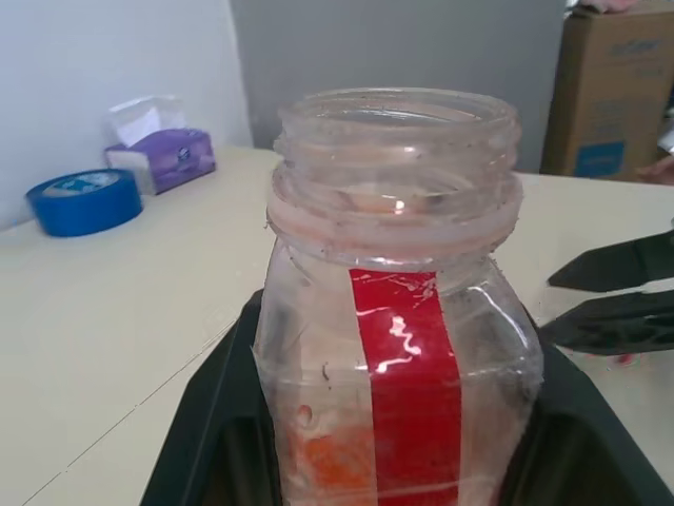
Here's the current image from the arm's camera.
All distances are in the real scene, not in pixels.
Measured point to point, the spot at pixel (229, 354) and the spot at pixel (135, 226) are 47 cm apart.
Measured from the camera, the closer of the spot at pixel (135, 226) and the spot at pixel (554, 359) is the spot at pixel (554, 359).
Measured from the camera, the spot at pixel (229, 354) is 7 cm away.
The spot at pixel (133, 118) lies at a distance from the spot at pixel (397, 292) of about 61 cm.
Looking through the camera, the spot at pixel (133, 118) is about 57 cm away.
The distance between the lens and the spot at pixel (387, 472) is 6 cm.
In camera coordinates, the spot at pixel (397, 292) has a depth of 6 cm.
